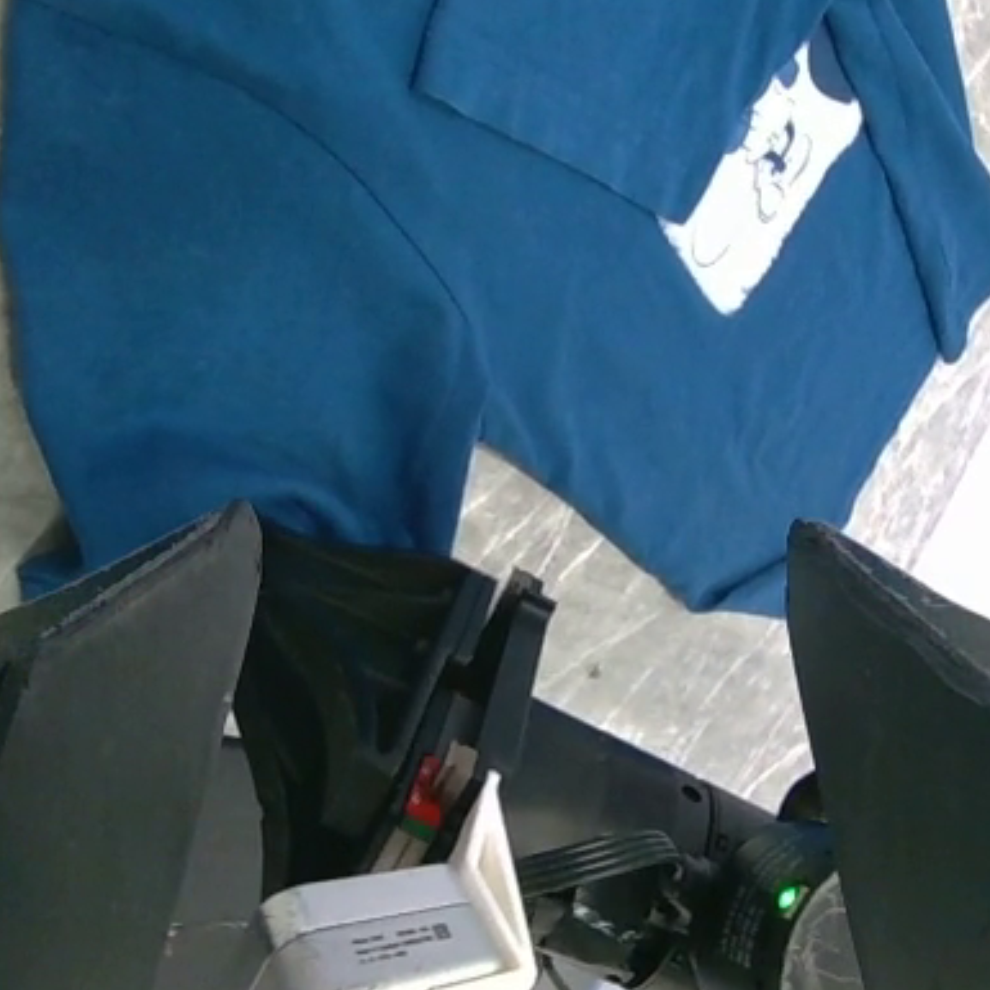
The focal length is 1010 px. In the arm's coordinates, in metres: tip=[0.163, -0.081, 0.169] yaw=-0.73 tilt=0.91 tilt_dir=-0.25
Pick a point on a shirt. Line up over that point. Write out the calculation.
Shirt: pixel (333, 178)
Going straight down, the gripper lands at: (43, 270)
Gap right in the picture: about 0.085 m
Gap up in the picture: about 0.005 m
Picture right, in the arm's axes = (cos(yaw), sin(yaw)) = (cos(-0.73), sin(-0.73)) = (0.745, -0.667)
Picture up, in the arm's axes = (-sin(yaw), cos(yaw)) = (0.667, 0.745)
Move = gap right * picture right + gap up * picture up = 0.085 * (0.745, -0.667) + 0.005 * (0.667, 0.745) = (0.067, -0.053) m
Goal = tip + move = (0.163, -0.081) + (0.067, -0.053) = (0.230, -0.134) m
Length of the move = sqrt(0.067^2 + (-0.053)^2) = 0.085 m
Lined up before the move (within 0.02 m)? 0.085 >= 0.02, so no
